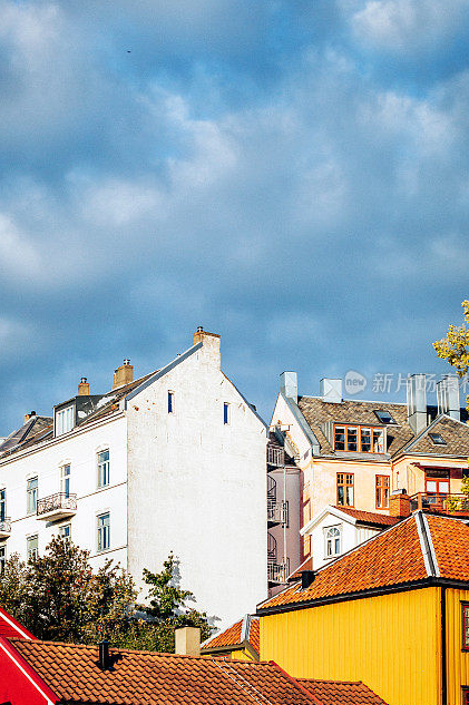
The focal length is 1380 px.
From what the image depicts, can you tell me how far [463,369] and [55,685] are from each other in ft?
68.2

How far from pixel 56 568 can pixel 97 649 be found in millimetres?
25000

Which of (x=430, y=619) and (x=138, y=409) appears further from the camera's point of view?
(x=138, y=409)

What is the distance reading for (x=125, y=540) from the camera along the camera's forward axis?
241 ft

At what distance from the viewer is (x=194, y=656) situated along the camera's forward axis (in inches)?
1807

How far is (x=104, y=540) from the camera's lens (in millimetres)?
75991

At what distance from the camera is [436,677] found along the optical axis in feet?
151

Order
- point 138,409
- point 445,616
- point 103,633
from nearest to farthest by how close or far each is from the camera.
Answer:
point 445,616, point 103,633, point 138,409

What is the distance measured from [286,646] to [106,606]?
1546cm

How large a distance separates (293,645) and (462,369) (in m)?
12.3

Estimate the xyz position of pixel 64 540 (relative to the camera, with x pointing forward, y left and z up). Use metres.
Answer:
(76.16, 9.41, -10.39)

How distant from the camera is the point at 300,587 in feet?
177

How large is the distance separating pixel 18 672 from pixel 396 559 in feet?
50.9

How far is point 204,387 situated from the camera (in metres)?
79.2

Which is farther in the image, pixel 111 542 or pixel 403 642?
pixel 111 542

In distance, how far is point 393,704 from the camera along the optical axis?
47.4 m

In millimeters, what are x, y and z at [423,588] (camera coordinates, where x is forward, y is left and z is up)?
(47173, -6467, -8065)

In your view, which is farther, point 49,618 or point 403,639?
point 49,618

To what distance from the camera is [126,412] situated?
7528 centimetres

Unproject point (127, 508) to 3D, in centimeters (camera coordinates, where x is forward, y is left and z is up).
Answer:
(7417, 574, -838)

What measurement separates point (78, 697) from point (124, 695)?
1.78m

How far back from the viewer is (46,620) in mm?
65050

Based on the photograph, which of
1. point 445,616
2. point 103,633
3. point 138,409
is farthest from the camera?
point 138,409
